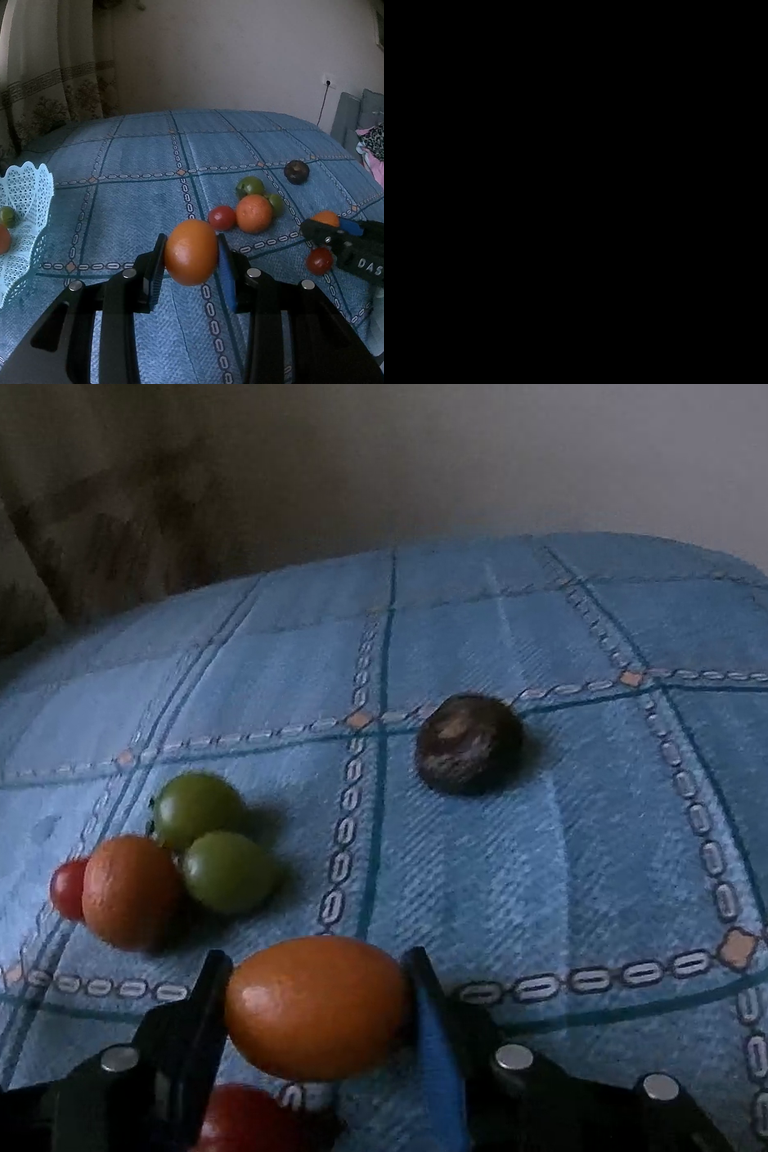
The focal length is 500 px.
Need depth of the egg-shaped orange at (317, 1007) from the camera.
8.9 cm
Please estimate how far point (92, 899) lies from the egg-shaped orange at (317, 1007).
9.1 cm
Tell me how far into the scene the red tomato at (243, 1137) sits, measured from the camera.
8.4 cm
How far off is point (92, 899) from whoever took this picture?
13.4 cm
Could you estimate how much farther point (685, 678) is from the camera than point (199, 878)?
6.0 cm
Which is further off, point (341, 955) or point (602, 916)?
Point (602, 916)
